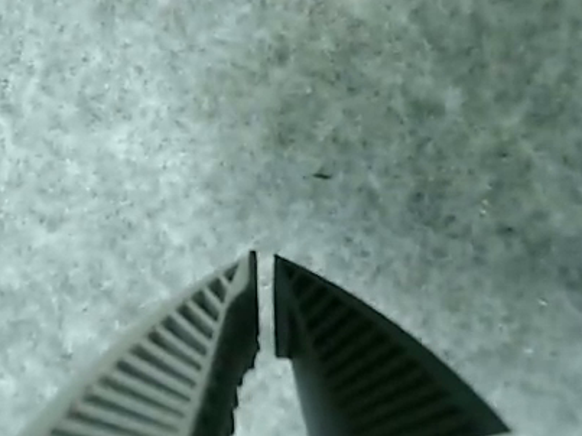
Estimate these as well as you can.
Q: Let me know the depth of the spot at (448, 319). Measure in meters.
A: 0.134 meters.
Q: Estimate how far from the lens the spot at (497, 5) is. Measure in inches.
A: About 4.8 inches.
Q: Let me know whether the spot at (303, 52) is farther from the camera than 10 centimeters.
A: yes
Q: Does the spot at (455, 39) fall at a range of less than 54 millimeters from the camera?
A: no
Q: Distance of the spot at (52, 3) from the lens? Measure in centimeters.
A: Roughly 15.0 centimeters.
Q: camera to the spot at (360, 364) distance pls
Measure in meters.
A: 0.097 meters, roughly.
